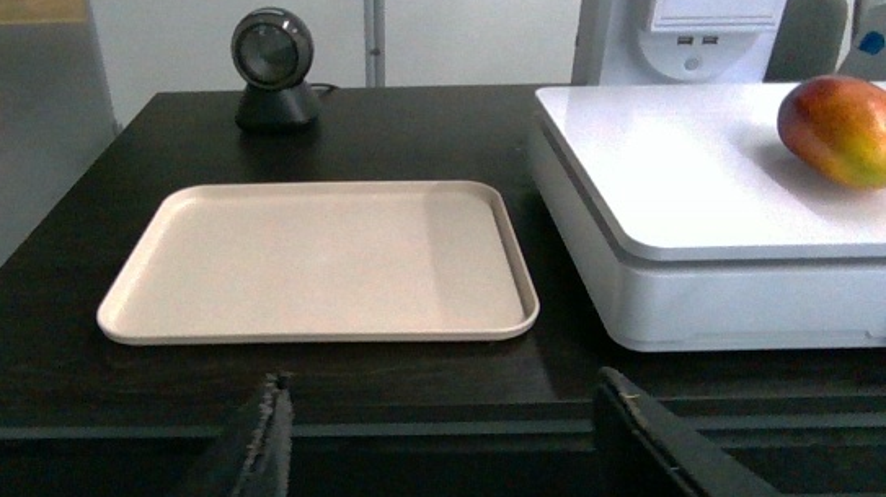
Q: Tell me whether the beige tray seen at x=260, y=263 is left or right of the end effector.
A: left
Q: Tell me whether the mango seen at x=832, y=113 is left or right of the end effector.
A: right
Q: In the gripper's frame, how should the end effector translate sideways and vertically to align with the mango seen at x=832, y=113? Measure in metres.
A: 0.275 m right, then 0.067 m down
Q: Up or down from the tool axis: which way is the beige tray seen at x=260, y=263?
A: down
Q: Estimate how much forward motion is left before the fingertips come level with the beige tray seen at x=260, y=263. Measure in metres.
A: approx. 0.362 m
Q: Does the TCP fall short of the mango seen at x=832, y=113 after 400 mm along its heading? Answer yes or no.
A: no
